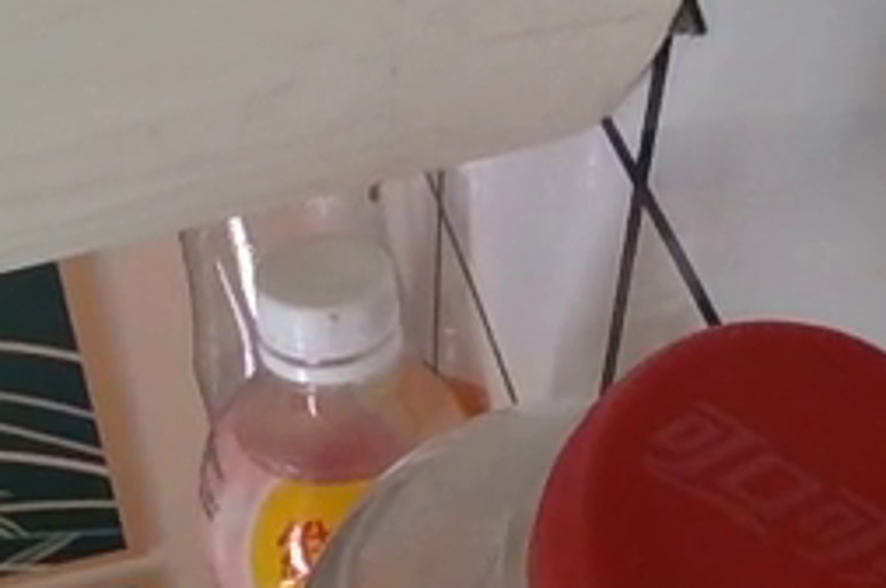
Input: A guess about which side of the bottle at pixel 341,400 the red cap at pixel 775,558 is on turned out incorrect. Which side was guessed, right or left?
Output: left
Input: If someone said the bottle at pixel 341,400 is nearer the camera than the red cap at pixel 775,558, would they be right or wrong?
Output: wrong
Input: To slide the red cap at pixel 775,558 to the nearest side edge of the photo, which way should it move, left or right?
Output: right
Input: If an editor dragged the two together until they overlapped, respecting occlusion by depth, which of the red cap at pixel 775,558 or the white cap at pixel 330,330 would get covered?
Output: the white cap
